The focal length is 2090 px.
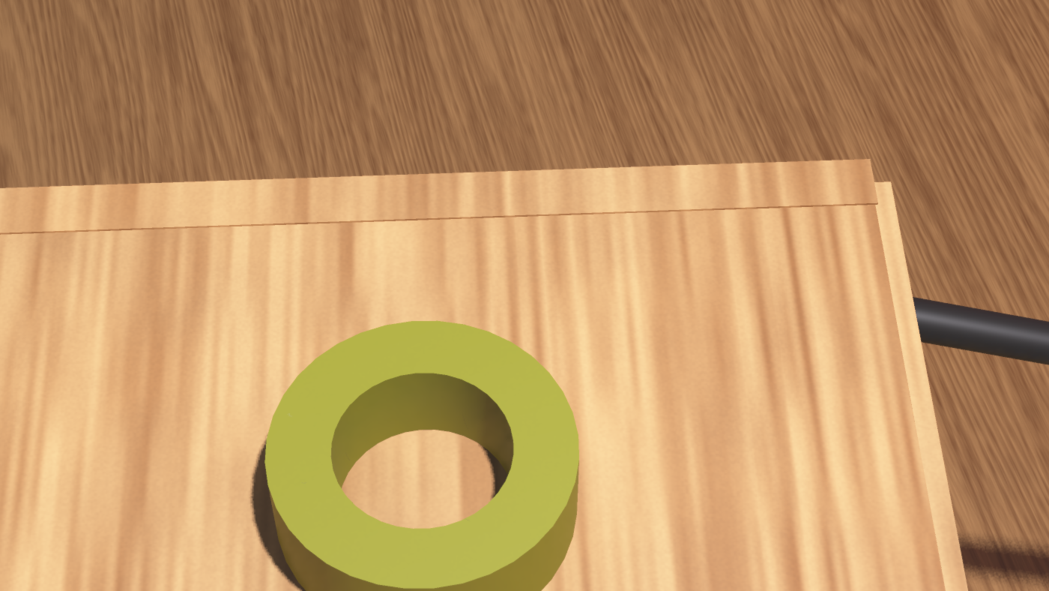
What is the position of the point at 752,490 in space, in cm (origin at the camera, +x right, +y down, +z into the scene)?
(4.2, 3.6, 38.3)

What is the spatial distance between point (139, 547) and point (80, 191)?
0.276 ft

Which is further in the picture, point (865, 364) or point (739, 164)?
point (739, 164)

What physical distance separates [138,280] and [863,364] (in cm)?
14.2

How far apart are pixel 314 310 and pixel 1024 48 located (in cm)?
63.4

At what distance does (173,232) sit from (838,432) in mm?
137

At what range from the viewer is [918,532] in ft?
1.239

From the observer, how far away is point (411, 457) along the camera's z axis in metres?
0.387

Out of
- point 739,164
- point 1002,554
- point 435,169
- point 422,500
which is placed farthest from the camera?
point 435,169

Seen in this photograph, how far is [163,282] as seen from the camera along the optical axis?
0.411 m

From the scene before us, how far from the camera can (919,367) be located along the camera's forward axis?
0.399 meters

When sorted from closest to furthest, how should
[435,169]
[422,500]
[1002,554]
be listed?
[422,500]
[1002,554]
[435,169]

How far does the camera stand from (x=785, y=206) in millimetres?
421

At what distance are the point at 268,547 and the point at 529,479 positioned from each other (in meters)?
0.051

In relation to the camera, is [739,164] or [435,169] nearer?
[739,164]

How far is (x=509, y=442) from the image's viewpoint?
0.374 metres

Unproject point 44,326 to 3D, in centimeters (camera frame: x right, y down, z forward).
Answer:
(-9.3, 0.6, 40.4)

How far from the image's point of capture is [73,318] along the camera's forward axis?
15.97 inches

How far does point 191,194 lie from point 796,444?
13.2 centimetres

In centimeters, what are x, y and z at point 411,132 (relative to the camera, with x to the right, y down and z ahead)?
(-5.1, -7.3, 93.7)

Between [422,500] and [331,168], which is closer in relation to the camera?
[422,500]

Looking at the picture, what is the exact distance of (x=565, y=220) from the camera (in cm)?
42.0

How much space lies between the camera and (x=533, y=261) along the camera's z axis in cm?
41.4
